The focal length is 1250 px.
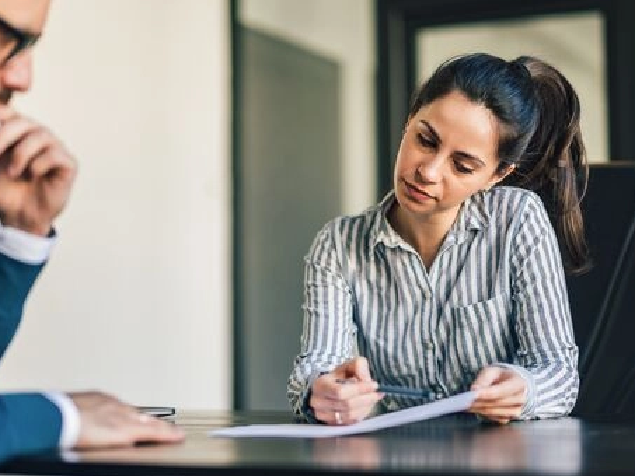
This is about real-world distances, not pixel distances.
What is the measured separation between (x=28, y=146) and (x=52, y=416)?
1.10ft

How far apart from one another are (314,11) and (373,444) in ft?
11.1

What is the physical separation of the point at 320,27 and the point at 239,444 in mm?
3343

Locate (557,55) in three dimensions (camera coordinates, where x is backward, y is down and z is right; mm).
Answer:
(-4224, -618, 809)

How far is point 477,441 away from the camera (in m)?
1.36

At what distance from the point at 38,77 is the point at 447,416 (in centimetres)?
213

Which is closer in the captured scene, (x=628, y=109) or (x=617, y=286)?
(x=617, y=286)

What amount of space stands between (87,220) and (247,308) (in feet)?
3.19

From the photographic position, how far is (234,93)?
182 inches

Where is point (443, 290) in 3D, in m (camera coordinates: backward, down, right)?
(-1.95, 0.08, 0.20)

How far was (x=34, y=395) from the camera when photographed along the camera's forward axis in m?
1.29

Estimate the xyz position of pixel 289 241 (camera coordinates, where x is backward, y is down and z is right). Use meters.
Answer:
(-4.53, 0.01, -0.10)

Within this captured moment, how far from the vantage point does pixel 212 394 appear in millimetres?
4471

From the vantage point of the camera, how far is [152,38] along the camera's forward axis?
4.19 m

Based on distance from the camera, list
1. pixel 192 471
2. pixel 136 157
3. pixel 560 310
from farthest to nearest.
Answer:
pixel 136 157
pixel 560 310
pixel 192 471

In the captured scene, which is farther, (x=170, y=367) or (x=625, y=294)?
(x=170, y=367)

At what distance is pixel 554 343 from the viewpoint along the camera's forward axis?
182cm

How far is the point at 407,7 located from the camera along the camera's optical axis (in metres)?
4.42

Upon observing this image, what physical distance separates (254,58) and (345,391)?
3.21m

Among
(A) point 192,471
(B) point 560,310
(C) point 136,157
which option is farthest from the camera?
(C) point 136,157

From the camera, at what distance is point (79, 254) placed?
3746 millimetres

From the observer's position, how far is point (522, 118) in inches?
77.7
